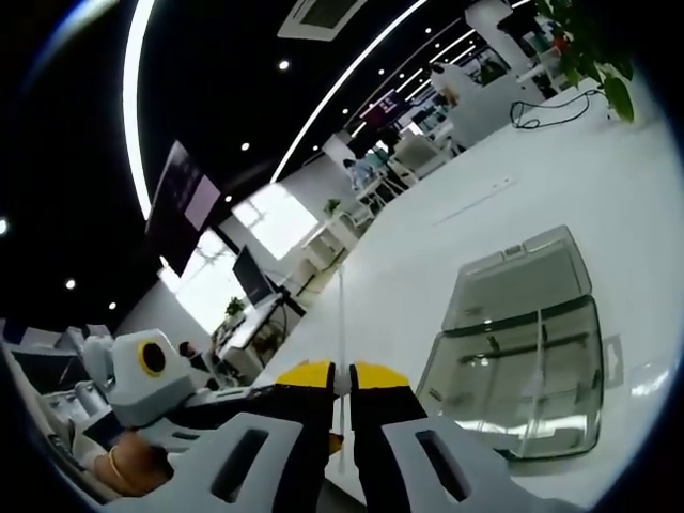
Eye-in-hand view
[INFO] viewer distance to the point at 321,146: 538.8 cm.
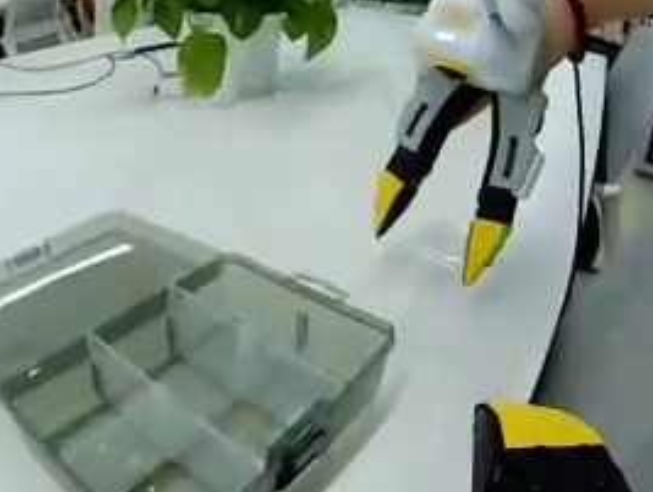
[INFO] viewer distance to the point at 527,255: 42.0 cm.
